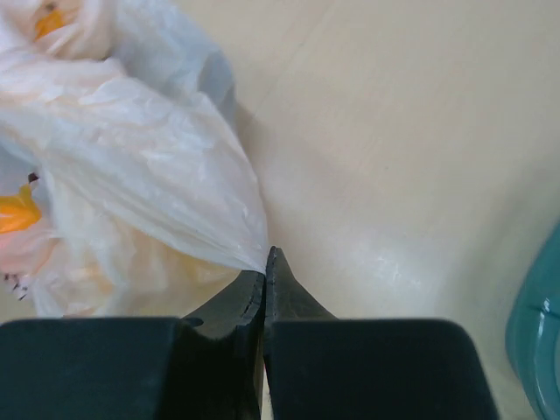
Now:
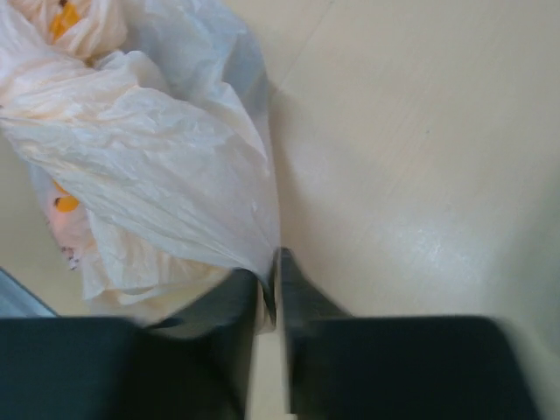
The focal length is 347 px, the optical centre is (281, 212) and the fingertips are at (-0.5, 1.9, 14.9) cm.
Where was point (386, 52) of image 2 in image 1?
[355, 84]
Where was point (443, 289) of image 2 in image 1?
[400, 313]
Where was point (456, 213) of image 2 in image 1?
[411, 242]
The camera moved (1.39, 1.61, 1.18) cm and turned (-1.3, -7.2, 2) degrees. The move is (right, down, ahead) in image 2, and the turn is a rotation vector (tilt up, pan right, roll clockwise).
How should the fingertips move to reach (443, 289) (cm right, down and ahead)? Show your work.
Match in image 1: (400, 313)
Lens distortion: small
With the camera's turn undone = (400, 313) rotated by (1.3, 7.2, -2) degrees = (454, 305)
Shift in y = 305 - 289 = 16 px
Pixels from centre = 305 - 212 = 93 px
Depth = (focal length * move down - pixels from centre * move ahead) / shift = (347 * 1.61 - 93 * 1.18) / 16 = (558.67 - 109.74) / 16 = 448.93 / 16 = 28.1 cm
Right of the camera = (x - centre x) * depth / focal length = (443 - 281) * 28.1 / 347 = 13.1 cm
Down from the camera = (y - centre y) * depth / focal length = (289 - 212) * 28.1 / 347 = 6.2 cm
Offset = (right, down, depth) - fingertips = (13.1, 6.2, 28.1) - (-0.5, 1.9, 14.9) = (13.6, 4.3, 13.2) cm
If I closed now, would that point be between the fingertips? no
